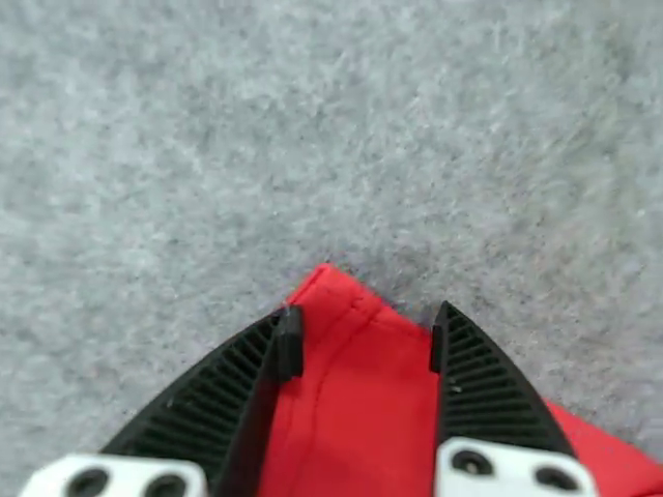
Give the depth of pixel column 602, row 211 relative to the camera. 12 centimetres.
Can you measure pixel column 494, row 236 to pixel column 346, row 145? 5 centimetres.
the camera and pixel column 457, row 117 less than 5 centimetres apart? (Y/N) N.
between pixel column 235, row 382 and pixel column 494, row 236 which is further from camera Pixel column 494, row 236.
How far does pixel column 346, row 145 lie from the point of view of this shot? 11 centimetres.
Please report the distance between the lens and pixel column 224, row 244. 11 centimetres.
